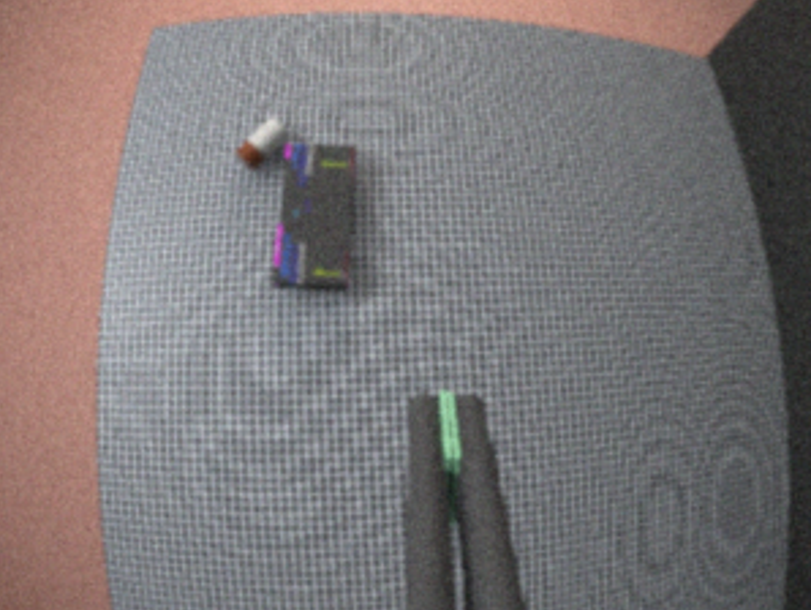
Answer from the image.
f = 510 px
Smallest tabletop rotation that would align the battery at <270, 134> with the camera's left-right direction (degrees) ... 50
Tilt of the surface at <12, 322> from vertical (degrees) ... 90
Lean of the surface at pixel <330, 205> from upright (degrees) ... 90
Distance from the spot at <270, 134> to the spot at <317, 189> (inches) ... 2.9
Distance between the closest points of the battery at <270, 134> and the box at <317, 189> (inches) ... 0.4
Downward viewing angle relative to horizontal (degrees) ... 76
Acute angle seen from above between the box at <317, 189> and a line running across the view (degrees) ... 89
